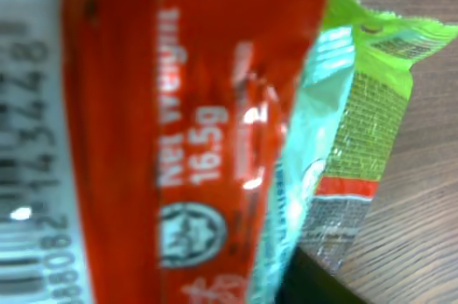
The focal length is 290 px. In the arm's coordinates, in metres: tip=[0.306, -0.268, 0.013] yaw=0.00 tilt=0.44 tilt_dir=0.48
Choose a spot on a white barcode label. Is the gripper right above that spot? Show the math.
White barcode label: at (9, 38)
Where the gripper would land: (172, 214)
Gap right in the image ≈ -0.049 m
Gap up in the image ≈ 0.066 m
Image right, in the arm's axes = (cos(yaw), sin(yaw)) = (cos(0.00), sin(0.00)) = (1.000, 0.000)
Image up, in the arm's axes = (-sin(yaw), cos(yaw)) = (0.000, 1.000)
Move = gap right · image right + gap up · image up = -0.049 · (1.000, 0.000) + 0.066 · (0.000, 1.000) = (-0.049, 0.066) m
Goal = tip + move = (0.306, -0.268) + (-0.049, 0.066) = (0.257, -0.202) m
Distance to move = √((-0.049)² + 0.066²) = 0.082 m
Lined up (within 0.02 m)? 0.082 ≥ 0.02, so no
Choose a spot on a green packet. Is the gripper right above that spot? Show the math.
Green packet: at (396, 40)
Where the gripper would land: (172, 214)
Gap right in the image ≈ 0.115 m
Gap up in the image ≈ 0.073 m
Image right, in the arm's axes = (cos(yaw), sin(yaw)) = (cos(0.00), sin(0.00)) = (1.000, 0.000)
Image up, in the arm's axes = (-sin(yaw), cos(yaw)) = (0.000, 1.000)
Move = gap right · image right + gap up · image up = 0.115 · (1.000, 0.000) + 0.073 · (0.000, 1.000) = (0.115, 0.073) m
Goal = tip + move = (0.306, -0.268) + (0.115, 0.073) = (0.421, -0.195) m
Distance to move = √(0.115² + 0.073²) = 0.136 m
Lined up (within 0.02 m)? 0.136 ≥ 0.02, so no
